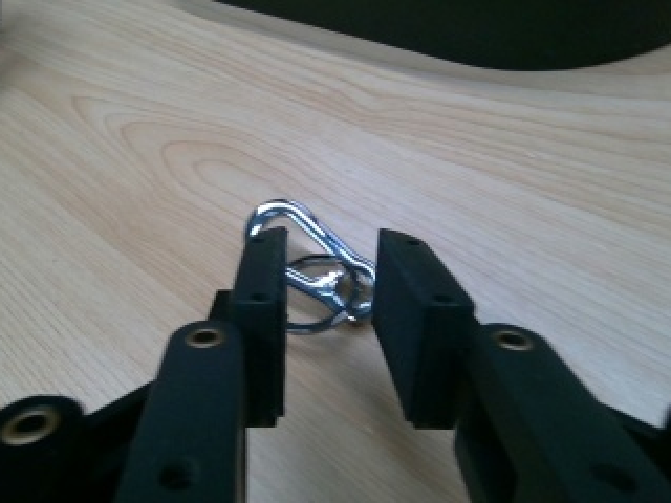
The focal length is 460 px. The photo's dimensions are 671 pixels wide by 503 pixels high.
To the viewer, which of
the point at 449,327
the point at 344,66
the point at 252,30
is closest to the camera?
the point at 449,327

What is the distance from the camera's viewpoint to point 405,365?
0.268ft

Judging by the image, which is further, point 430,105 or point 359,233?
point 430,105

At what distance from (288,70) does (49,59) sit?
15.1 centimetres

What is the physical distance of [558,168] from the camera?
5.91 inches

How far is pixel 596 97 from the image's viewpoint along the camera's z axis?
164 millimetres

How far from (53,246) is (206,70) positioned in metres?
0.107

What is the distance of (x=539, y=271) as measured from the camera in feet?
0.436

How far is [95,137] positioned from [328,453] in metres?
0.172

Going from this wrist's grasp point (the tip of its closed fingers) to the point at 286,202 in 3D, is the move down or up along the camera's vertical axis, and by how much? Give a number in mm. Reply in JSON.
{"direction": "up", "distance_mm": 23}

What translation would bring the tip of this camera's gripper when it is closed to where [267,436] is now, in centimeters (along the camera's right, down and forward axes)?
(-1.7, 4.3, 0.6)

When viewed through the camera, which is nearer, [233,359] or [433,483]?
[233,359]

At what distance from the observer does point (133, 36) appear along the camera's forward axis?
0.791ft

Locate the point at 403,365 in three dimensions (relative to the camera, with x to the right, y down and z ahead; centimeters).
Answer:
(1.2, 2.0, 8.2)

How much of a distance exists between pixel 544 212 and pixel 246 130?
0.114 m

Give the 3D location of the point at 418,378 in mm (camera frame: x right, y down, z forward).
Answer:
(14, 21, 77)

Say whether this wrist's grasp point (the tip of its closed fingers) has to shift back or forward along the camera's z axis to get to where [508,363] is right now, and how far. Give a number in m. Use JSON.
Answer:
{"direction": "back", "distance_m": 0.046}

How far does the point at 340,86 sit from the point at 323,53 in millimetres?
26

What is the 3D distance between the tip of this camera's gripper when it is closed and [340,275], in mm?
15

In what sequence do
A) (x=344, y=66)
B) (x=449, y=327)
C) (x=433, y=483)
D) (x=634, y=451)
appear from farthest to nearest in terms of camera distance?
(x=344, y=66) > (x=433, y=483) > (x=449, y=327) > (x=634, y=451)

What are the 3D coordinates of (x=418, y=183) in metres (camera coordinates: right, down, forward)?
(0.027, -0.023, 0.156)

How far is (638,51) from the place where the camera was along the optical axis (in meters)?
0.168

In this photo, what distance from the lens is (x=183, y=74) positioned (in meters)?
0.213

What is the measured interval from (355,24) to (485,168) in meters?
0.094

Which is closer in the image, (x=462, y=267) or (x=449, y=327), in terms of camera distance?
(x=449, y=327)

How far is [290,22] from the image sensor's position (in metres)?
0.220

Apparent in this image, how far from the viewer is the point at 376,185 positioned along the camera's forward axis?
0.158 meters
